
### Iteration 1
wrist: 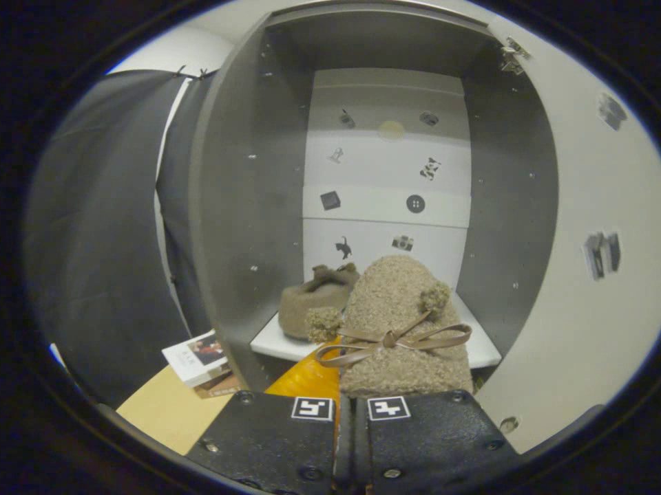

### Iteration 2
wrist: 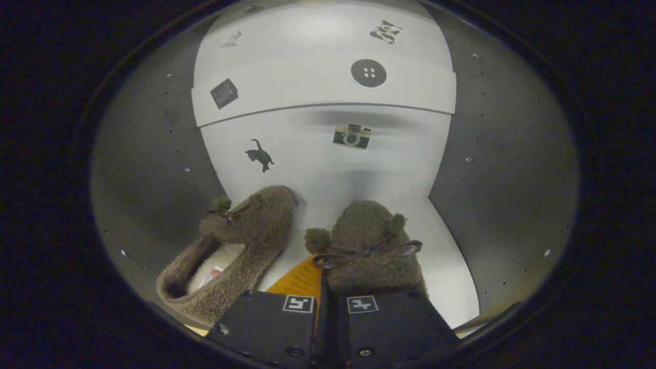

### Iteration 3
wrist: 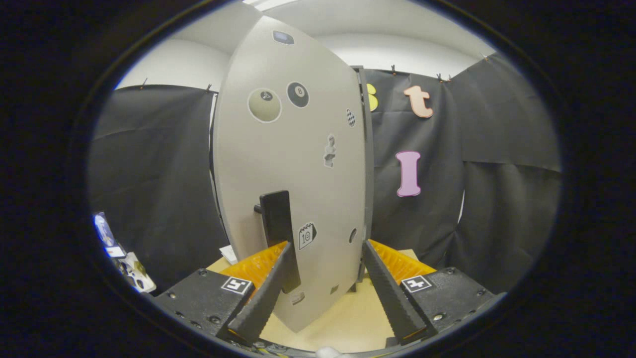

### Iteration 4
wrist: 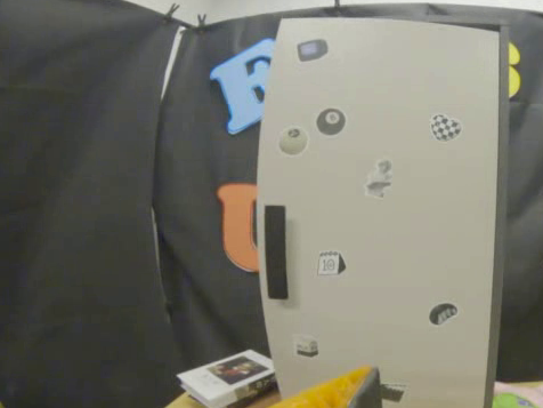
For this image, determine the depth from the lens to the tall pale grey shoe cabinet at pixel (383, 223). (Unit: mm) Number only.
529
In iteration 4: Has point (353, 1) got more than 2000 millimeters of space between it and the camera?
No
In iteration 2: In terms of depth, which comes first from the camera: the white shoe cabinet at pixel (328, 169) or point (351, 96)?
point (351, 96)
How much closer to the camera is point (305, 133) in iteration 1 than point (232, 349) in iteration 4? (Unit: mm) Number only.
782
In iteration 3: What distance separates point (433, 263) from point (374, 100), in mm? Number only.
1577
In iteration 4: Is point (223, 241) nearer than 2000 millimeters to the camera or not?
Yes
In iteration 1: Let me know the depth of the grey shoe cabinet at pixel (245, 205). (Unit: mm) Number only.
269
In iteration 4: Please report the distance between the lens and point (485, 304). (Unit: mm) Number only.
486
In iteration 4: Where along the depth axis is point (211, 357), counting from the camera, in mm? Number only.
1241
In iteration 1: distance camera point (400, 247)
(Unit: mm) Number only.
449
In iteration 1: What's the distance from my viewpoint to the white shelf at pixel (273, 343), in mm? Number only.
272
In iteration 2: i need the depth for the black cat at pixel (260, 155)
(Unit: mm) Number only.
200
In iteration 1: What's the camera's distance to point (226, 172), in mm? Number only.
221
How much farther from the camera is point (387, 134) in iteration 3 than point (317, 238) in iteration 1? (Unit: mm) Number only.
467
